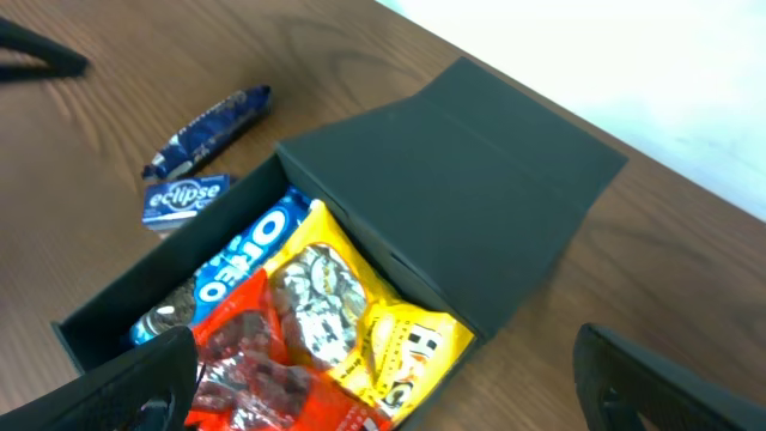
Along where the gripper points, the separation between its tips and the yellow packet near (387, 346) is 5 in.
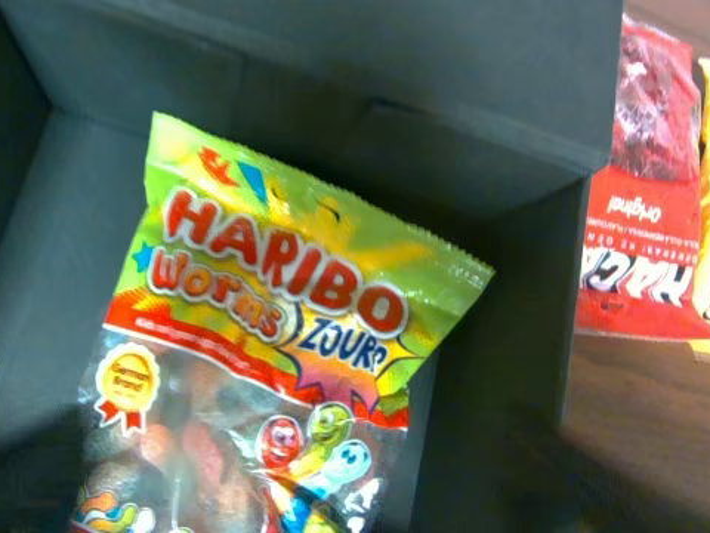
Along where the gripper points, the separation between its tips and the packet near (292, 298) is 4 in.
